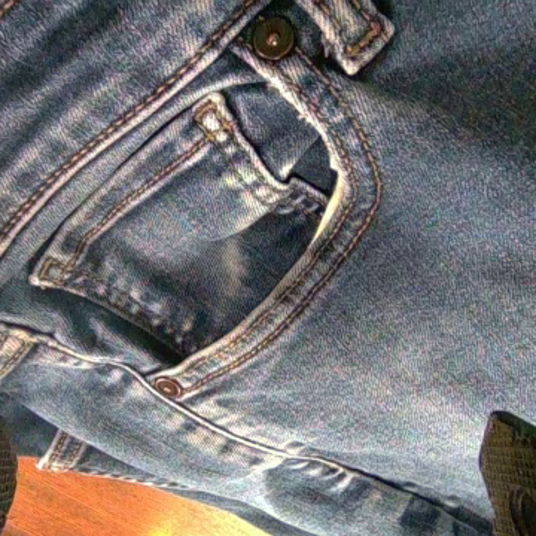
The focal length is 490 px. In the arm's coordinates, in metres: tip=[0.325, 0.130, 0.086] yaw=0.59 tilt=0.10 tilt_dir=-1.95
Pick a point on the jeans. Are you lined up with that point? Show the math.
Jeans: at (218, 258)
Where the gripper would land: (272, 230)
Offset right in the picture ≈ -0.021 m
Offset up in the picture ≈ -0.014 m
Picture right, in the arm's axes = (cos(yaw), sin(yaw)) = (cos(0.59), sin(0.59)) = (0.831, 0.556)
Picture up, in the arm's axes = (-sin(yaw), cos(yaw)) = (-0.556, 0.831)
Move = offset right * picture right + offset up * picture up = -0.021 * (0.831, 0.556) + (-0.014) * (-0.556, 0.831) = (-0.010, -0.023) m
Goal = tip + move = (0.325, 0.130) + (-0.010, -0.023) = (0.315, 0.107) m
Length of the move = sqrt((-0.010)^2 + (-0.023)^2) = 0.025 m
Lined up (within 0.02 m)? 0.025 >= 0.02, so no
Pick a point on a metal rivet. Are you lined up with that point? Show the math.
Metal rivet: at (274, 39)
Where the gripper would land: (272, 230)
Offset right in the picture ≈ -0.001 m
Offset up in the picture ≈ 0.065 m
Picture right, in the arm's axes = (cos(yaw), sin(yaw)) = (cos(0.59), sin(0.59)) = (0.831, 0.556)
Picture up, in the arm's axes = (-sin(yaw), cos(yaw)) = (-0.556, 0.831)
Move = offset right * picture right + offset up * picture up = -0.001 * (0.831, 0.556) + 0.065 * (-0.556, 0.831) = (-0.037, 0.053) m
Goal = tip + move = (0.325, 0.130) + (-0.037, 0.053) = (0.288, 0.183) m
Length of the move = sqrt((-0.037)^2 + 0.053^2) = 0.065 m
Lined up (within 0.02 m)? 0.065 >= 0.02, so no
